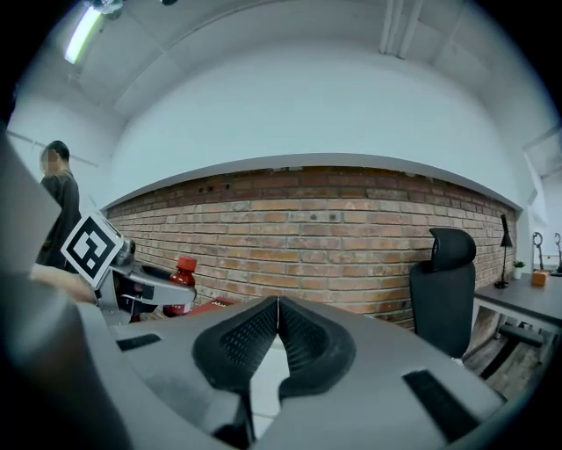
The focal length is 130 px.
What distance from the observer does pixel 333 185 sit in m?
0.545

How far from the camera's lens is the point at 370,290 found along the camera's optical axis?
1.566 feet

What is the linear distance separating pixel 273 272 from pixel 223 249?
27.1 centimetres

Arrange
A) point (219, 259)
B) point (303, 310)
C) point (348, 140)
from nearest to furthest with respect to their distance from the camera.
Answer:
point (303, 310) → point (348, 140) → point (219, 259)

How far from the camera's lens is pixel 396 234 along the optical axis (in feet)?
1.559

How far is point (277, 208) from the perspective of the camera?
0.583m

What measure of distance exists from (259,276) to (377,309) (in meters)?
0.557

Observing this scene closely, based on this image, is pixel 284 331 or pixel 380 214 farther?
pixel 380 214

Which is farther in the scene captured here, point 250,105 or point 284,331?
point 250,105

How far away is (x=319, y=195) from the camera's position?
0.554 meters

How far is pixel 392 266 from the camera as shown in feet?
1.530

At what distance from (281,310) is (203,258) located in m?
0.690

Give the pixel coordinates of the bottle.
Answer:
(183, 276)

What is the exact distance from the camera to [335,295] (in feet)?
1.656

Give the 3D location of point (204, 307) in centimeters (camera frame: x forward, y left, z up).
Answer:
(46.4, 32.8, -34.2)

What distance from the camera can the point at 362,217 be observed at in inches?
20.18

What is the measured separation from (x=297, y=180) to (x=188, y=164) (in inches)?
20.40

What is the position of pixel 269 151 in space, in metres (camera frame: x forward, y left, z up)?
(0.458, 0.048, 0.279)
